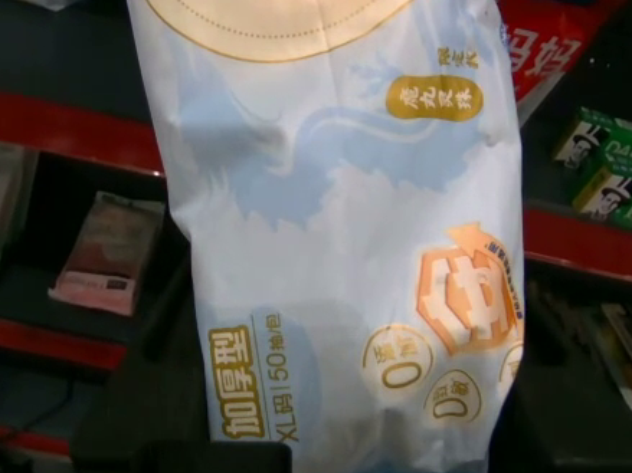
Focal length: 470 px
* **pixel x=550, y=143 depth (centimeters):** 44.4
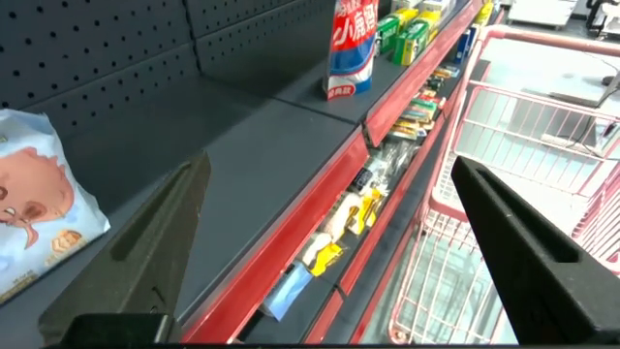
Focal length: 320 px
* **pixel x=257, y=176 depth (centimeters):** 35.8
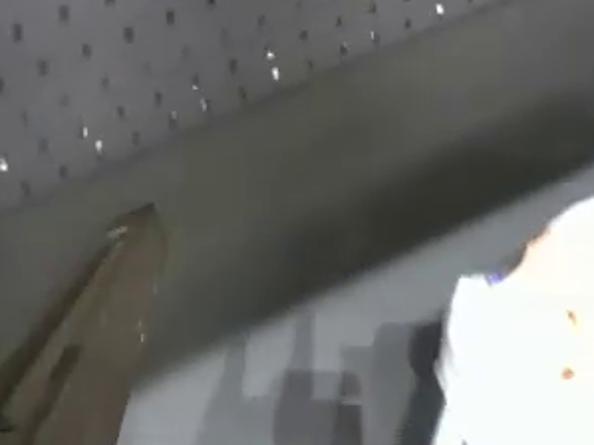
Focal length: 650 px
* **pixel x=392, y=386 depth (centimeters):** 33.3
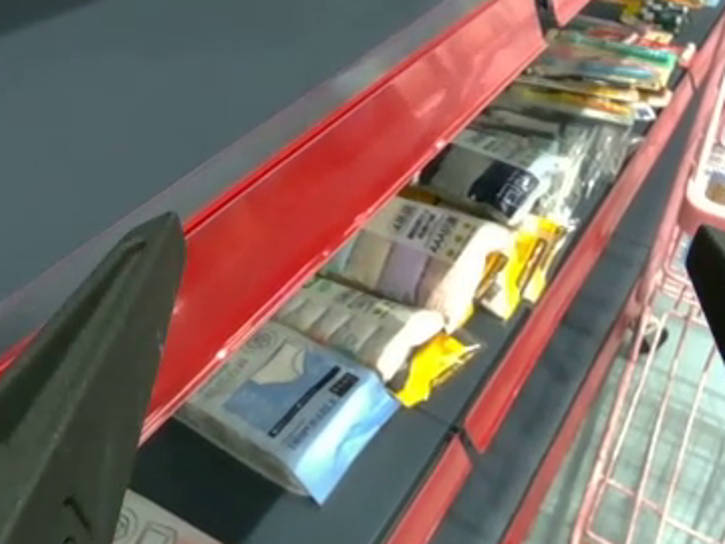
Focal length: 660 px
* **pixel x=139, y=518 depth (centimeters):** 55.5
